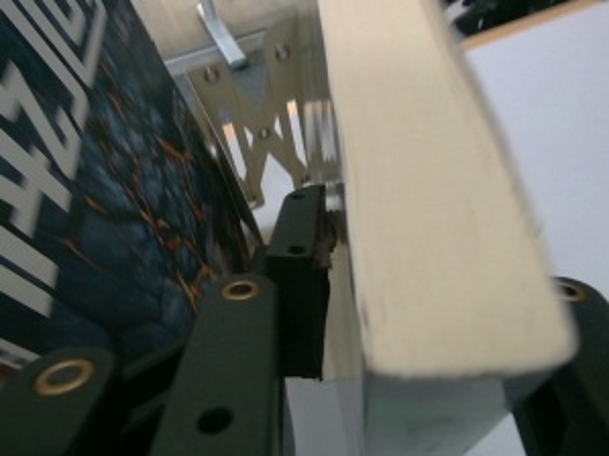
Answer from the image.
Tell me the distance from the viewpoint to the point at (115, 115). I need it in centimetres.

17.6 cm.

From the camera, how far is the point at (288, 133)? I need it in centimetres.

Maybe 31.6 cm.

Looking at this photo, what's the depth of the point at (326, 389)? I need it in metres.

That's 0.290 m.

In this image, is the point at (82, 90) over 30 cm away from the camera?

Nope.

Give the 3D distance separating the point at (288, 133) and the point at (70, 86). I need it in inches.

Approximately 7.0 in.

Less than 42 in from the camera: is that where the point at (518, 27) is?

Yep.

